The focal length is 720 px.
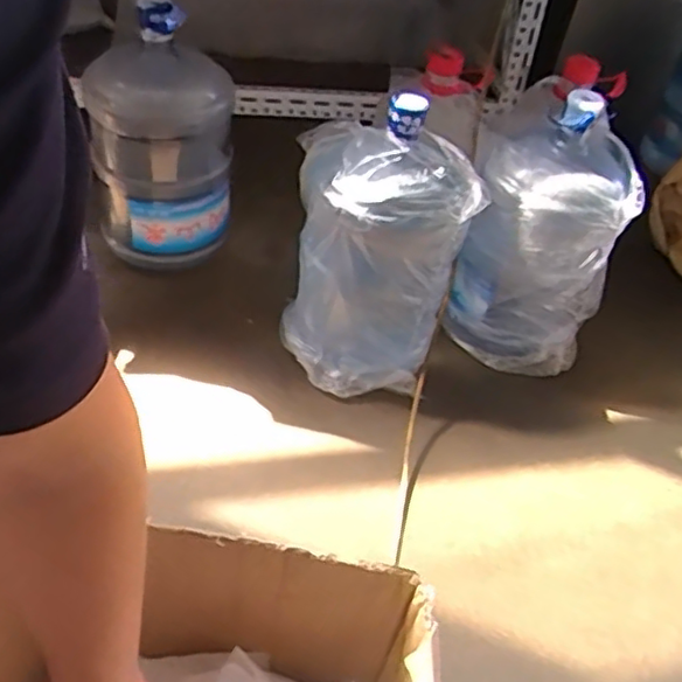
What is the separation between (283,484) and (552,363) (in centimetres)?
54.7

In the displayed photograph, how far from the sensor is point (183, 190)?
51.61 inches

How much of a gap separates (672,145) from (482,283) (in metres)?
0.665

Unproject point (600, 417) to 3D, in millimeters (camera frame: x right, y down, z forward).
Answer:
(454, 134, 1250)

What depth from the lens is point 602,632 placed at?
3.288ft

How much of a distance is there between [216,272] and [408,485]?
22.45 inches

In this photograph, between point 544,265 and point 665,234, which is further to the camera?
point 665,234

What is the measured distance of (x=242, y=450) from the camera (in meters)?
1.172

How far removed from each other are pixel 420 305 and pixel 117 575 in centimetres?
88.7

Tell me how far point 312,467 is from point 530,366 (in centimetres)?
45.7

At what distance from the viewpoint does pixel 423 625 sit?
0.469m

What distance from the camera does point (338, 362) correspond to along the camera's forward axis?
1208 mm

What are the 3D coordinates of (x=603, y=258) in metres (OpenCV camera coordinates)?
(0.424, -0.133, 1.158)

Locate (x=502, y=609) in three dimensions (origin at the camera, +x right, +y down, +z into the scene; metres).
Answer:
(0.231, 0.382, 1.021)

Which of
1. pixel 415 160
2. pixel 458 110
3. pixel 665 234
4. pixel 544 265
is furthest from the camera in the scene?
pixel 665 234

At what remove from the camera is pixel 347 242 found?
3.532ft

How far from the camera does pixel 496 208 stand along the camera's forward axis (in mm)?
1136

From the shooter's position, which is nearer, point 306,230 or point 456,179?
point 456,179

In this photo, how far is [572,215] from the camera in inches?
42.81

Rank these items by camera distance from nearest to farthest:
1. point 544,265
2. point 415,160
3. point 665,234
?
point 415,160
point 544,265
point 665,234

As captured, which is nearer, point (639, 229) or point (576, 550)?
point (576, 550)

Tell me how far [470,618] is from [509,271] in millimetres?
534

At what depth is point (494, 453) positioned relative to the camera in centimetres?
121.0
